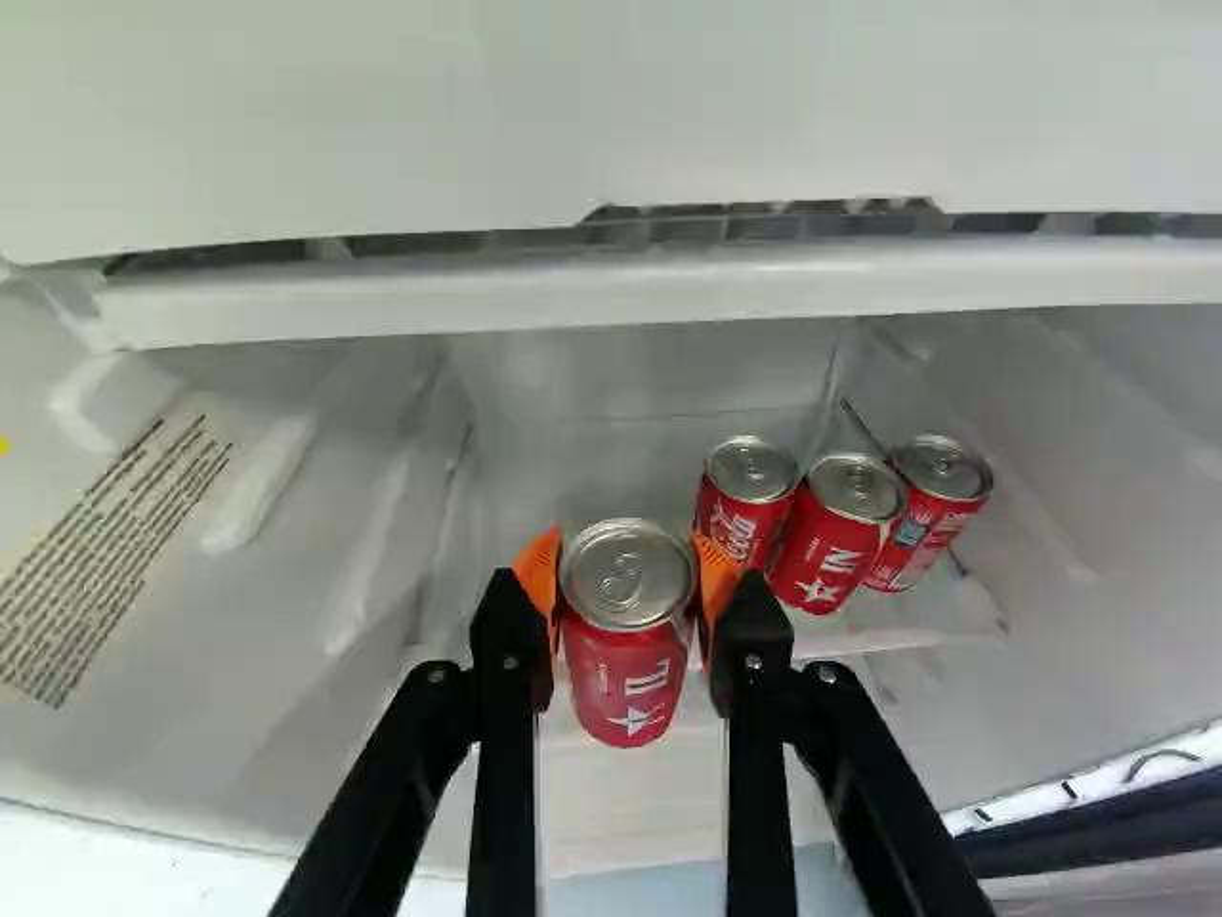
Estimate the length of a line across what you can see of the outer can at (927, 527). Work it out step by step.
Actual span ≈ 9.5 cm
Opposite edges: (917, 579), (947, 437)
Apparent span = √((947 − 917)² + (579 − 437)²) = 145 px
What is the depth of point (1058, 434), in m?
0.249
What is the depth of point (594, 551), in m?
0.177
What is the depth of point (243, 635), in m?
0.165
